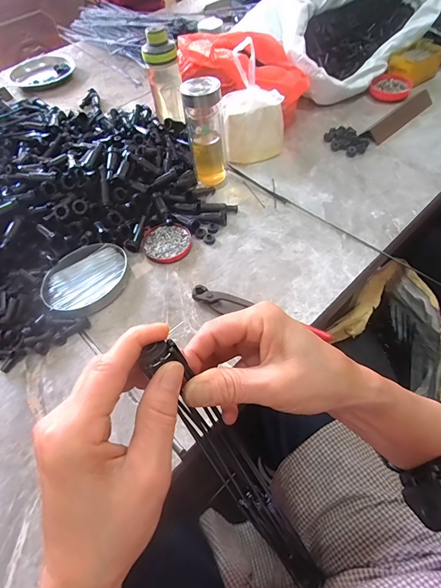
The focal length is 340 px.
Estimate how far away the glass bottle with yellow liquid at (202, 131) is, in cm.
60.6
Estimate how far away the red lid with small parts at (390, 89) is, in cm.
79.1
